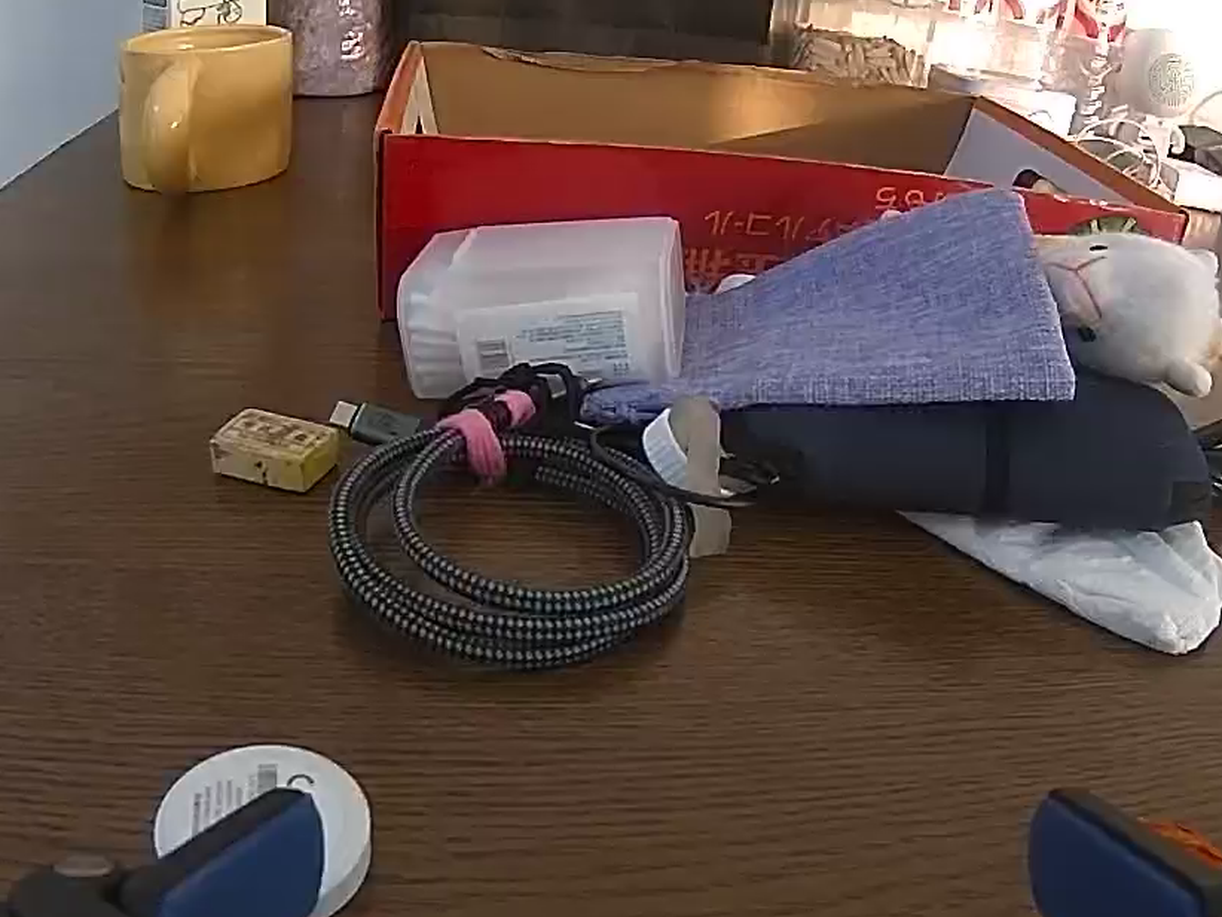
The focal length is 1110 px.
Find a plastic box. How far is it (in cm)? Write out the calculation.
Location: (590, 295)
Opposite edges: (398, 317), (682, 294)
Apparent size = sqrt((682 - 398)^2 + (317 - 294)^2) = 285 px
True size ≈ 8.6 cm
Depth = focal length * true size / apparent size = 1110 * 8.6 / 285 = 33.5 cm
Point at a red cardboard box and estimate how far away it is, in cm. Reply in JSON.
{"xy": [763, 167], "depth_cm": 38.7}
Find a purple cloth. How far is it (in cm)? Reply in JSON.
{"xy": [920, 308], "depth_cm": 33.5}
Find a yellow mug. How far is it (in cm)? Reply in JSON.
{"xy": [202, 113], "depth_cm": 49.3}
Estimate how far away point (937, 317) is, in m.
0.328
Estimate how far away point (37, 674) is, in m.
0.221
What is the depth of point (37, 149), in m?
0.815
